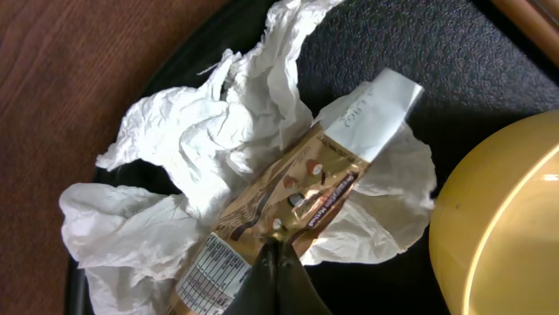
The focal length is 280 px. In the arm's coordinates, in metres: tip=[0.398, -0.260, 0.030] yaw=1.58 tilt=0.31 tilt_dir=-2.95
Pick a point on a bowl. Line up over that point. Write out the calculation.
Bowl: at (515, 228)
Where the gripper would land: (283, 220)
Offset right in the picture ≈ 0.104 m
Offset up in the picture ≈ -0.001 m
Picture right, in the arm's axes = (cos(yaw), sin(yaw)) = (cos(1.58), sin(1.58)) = (-0.009, 1.000)
Picture up, in the arm's axes = (-sin(yaw), cos(yaw)) = (-1.000, -0.009)
Move = offset right × picture right + offset up × picture up = 0.104 × (-0.009, 1.000) + (-0.001) × (-1.000, -0.009) = (0.000, 0.104) m
Target = tip + move = (0.398, -0.260) + (0.000, 0.104) = (0.398, -0.156) m
Distance to move = √(0.000² + 0.104²) = 0.104 m
Lined up to begin with (within 0.02 m)? 0.104 ≥ 0.02, so no
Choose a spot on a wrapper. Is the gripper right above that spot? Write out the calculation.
Wrapper: at (288, 197)
Where the gripper would land: (283, 220)
Offset right in the picture ≈ 0.003 m
Offset up in the picture ≈ 0.022 m
Picture right, in the arm's axes = (cos(yaw), sin(yaw)) = (cos(1.58), sin(1.58)) = (-0.009, 1.000)
Picture up, in the arm's axes = (-sin(yaw), cos(yaw)) = (-1.000, -0.009)
Move = offset right × picture right + offset up × picture up = 0.003 × (-0.009, 1.000) + 0.022 × (-1.000, -0.009) = (-0.022, 0.003) m
Target = tip + move = (0.398, -0.260) + (-0.022, 0.003) = (0.376, -0.257) m
Distance to move = √((-0.022)² + 0.003²) = 0.022 m
Lined up (within 0.02 m)? 0.022 ≥ 0.02, so no
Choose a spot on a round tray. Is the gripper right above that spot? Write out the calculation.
Round tray: at (489, 87)
Where the gripper would land: (283, 220)
Offset right in the picture ≈ 0.085 m
Offset up in the picture ≈ 0.060 m
Picture right, in the arm's axes = (cos(yaw), sin(yaw)) = (cos(1.58), sin(1.58)) = (-0.009, 1.000)
Picture up, in the arm's axes = (-sin(yaw), cos(yaw)) = (-1.000, -0.009)
Move = offset right × picture right + offset up × picture up = 0.085 × (-0.009, 1.000) + 0.060 × (-1.000, -0.009) = (-0.061, 0.084) m
Target = tip + move = (0.398, -0.260) + (-0.061, 0.084) = (0.337, -0.176) m
Distance to move = √((-0.061)² + 0.084²) = 0.104 m
Lined up (within 0.02 m)? 0.104 ≥ 0.02, so no
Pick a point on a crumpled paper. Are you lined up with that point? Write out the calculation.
Crumpled paper: at (201, 150)
Where the gripper would land: (283, 220)
Offset right in the picture ≈ -0.028 m
Offset up in the picture ≈ 0.036 m
Picture right, in the arm's axes = (cos(yaw), sin(yaw)) = (cos(1.58), sin(1.58)) = (-0.009, 1.000)
Picture up, in the arm's axes = (-sin(yaw), cos(yaw)) = (-1.000, -0.009)
Move = offset right × picture right + offset up × picture up = -0.028 × (-0.009, 1.000) + 0.036 × (-1.000, -0.009) = (-0.036, -0.028) m
Target = tip + move = (0.398, -0.260) + (-0.036, -0.028) = (0.362, -0.288) m
Distance to move = √((-0.036)² + (-0.028)²) = 0.046 m
Lined up (within 0.02 m)? 0.046 ≥ 0.02, so no
